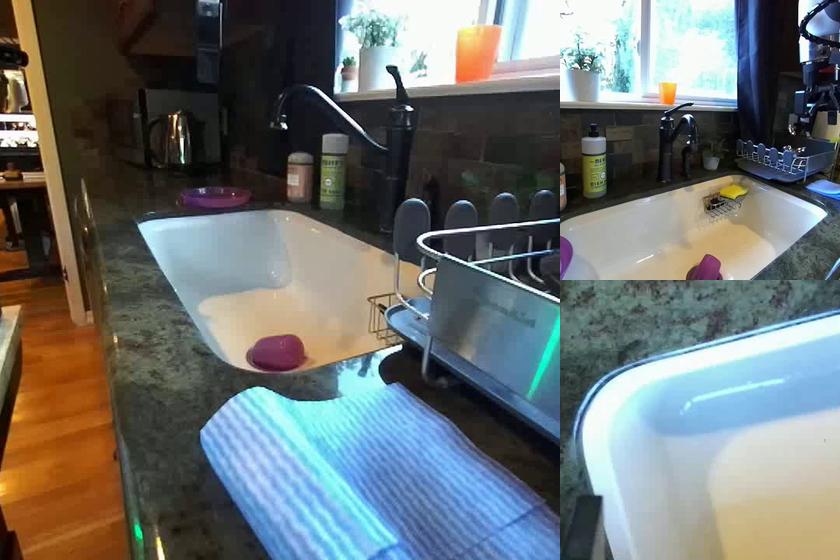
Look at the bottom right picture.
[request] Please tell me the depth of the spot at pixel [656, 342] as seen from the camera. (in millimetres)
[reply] 415 mm.
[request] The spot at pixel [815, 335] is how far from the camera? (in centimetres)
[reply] Roughly 40.7 cm from the viewpoint.
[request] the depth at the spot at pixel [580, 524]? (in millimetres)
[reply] Somewhere near 134 mm.
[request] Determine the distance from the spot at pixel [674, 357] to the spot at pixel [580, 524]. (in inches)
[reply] ~11.7 in
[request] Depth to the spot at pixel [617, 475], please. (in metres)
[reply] Maybe 0.474 m.
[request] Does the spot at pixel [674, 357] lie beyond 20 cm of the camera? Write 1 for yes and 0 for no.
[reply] 1
